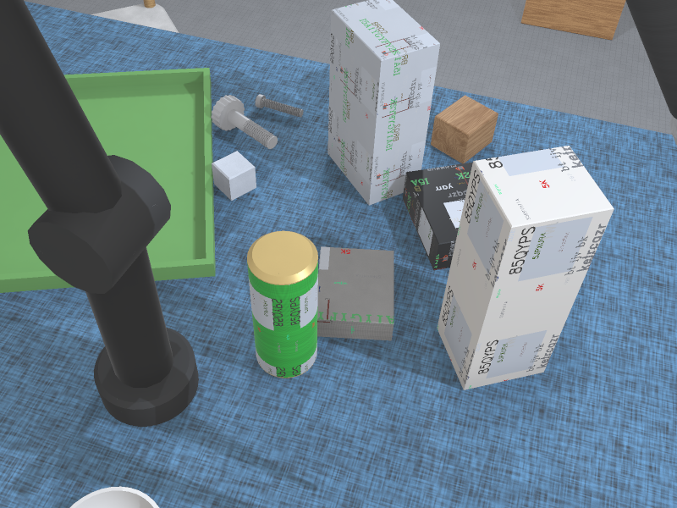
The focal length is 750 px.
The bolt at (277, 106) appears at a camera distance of 34.3 inches.
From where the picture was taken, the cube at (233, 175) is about 29.9 inches away.
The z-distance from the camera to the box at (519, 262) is 20.4 inches.
